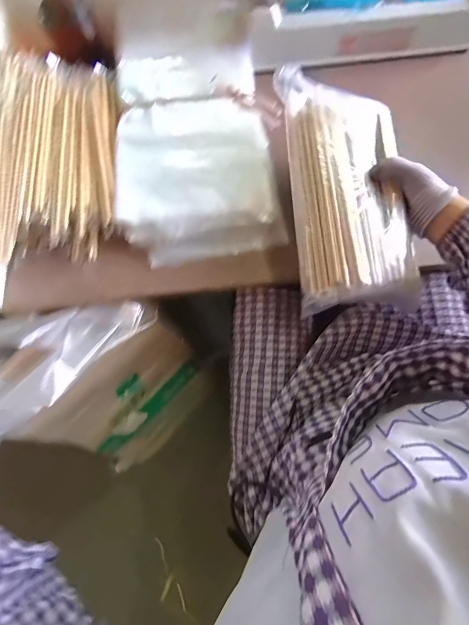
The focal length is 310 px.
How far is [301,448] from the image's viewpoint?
37.4 centimetres

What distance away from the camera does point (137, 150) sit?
45.0 cm

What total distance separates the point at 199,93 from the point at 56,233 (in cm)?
31.1

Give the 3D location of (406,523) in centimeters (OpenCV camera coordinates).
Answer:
(8.2, 10.1, 15.0)

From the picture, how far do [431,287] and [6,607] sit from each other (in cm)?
58.2

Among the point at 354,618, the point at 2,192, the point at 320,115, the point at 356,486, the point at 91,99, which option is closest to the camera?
the point at 354,618

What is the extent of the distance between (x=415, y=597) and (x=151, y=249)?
0.419 metres

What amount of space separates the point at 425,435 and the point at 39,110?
1.976 feet

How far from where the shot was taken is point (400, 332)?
17.12 inches

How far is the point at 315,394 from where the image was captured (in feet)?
1.391

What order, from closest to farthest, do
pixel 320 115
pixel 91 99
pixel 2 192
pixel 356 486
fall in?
1. pixel 356 486
2. pixel 320 115
3. pixel 2 192
4. pixel 91 99

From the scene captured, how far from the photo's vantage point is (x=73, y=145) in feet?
1.481

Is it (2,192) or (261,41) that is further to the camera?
(261,41)

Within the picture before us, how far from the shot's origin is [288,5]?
48.1cm

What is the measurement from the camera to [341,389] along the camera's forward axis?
429mm

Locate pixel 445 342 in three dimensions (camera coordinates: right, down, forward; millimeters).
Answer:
(154, 22, 229)

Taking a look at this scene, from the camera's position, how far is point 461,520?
144 mm

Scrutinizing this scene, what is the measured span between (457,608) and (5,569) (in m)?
0.308

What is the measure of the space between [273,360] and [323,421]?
0.103 metres

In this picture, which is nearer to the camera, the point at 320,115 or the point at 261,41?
the point at 320,115

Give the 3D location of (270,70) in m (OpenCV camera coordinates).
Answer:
(0.060, -0.407, 0.528)

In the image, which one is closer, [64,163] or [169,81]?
[64,163]

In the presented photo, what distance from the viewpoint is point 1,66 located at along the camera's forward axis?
0.466 metres
